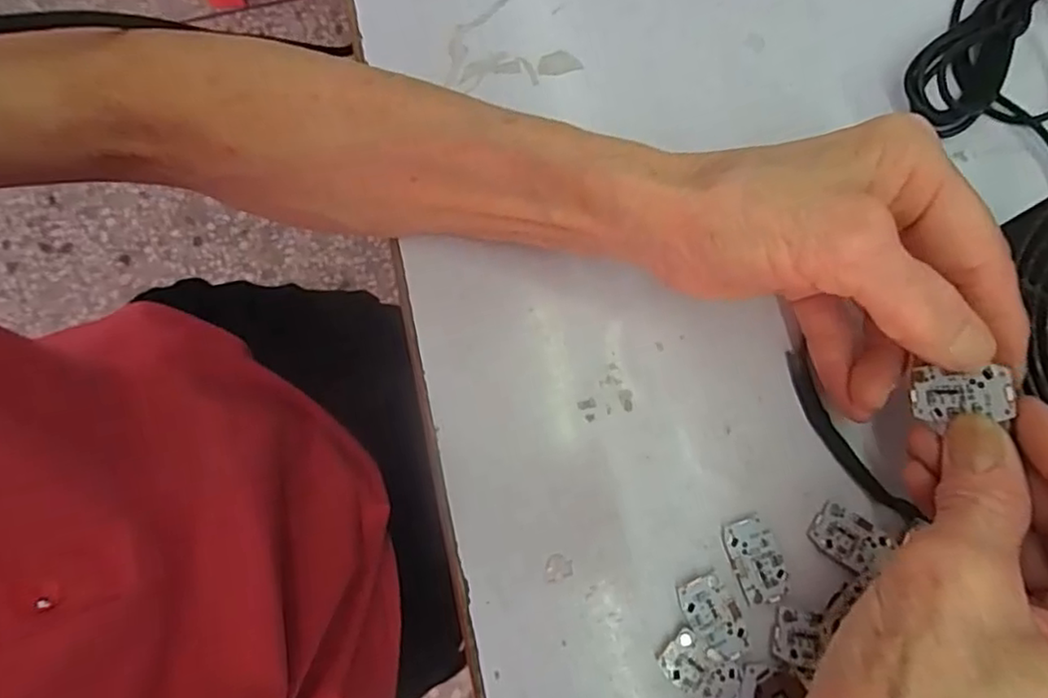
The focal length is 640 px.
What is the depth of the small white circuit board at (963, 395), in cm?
19.9
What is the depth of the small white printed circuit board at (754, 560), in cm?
23.3
